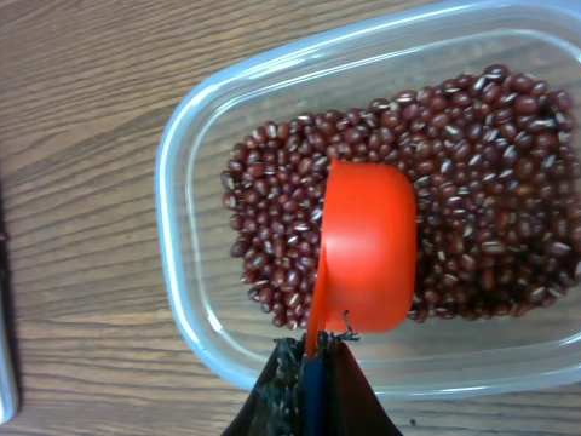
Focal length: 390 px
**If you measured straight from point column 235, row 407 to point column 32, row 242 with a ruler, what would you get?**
17.3 centimeters.

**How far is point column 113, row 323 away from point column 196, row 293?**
13.0 centimeters.

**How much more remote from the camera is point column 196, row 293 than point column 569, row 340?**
4.1 centimeters.

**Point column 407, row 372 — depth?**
12.1 centimeters.

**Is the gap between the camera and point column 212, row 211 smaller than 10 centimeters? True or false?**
False.

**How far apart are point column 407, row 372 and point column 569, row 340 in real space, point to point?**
4.8 centimeters.

